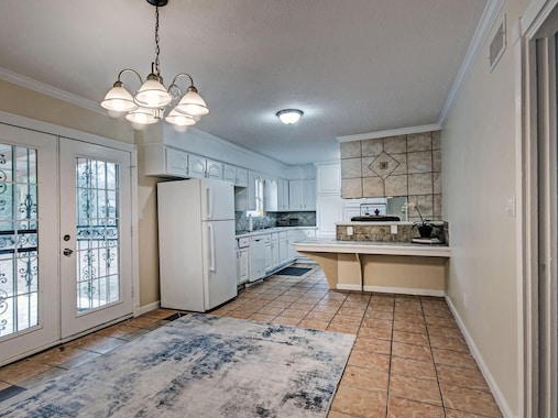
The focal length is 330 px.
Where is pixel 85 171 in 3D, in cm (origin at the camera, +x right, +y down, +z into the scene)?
(-207, -41, 338)

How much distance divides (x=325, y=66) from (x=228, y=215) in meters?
2.44

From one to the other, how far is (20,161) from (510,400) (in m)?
3.98

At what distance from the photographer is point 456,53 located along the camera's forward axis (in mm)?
2739

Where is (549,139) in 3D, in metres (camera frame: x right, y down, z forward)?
(1.22, -0.32, 1.60)

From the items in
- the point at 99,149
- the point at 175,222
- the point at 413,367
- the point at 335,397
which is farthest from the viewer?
the point at 175,222

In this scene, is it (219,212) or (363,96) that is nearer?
(363,96)

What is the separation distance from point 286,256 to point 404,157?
340 centimetres

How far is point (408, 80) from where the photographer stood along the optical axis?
128 inches

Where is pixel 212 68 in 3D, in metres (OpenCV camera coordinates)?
(-0.57, -1.19, 2.77)

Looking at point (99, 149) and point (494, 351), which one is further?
point (99, 149)

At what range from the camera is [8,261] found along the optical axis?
2.67 meters

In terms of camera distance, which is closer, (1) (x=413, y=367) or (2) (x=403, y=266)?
(1) (x=413, y=367)

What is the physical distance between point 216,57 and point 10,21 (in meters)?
1.35

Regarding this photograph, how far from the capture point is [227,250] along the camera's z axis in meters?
4.53

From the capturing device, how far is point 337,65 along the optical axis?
2837mm

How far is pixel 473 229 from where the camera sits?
2.84m

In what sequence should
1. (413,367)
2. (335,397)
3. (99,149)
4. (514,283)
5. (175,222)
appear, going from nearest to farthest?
(514,283), (335,397), (413,367), (99,149), (175,222)

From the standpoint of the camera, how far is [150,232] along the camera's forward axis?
4259 mm

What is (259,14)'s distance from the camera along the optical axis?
206cm

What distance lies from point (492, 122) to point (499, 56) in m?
0.39

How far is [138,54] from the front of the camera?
2.46m

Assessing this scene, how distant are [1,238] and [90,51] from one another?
68.2 inches
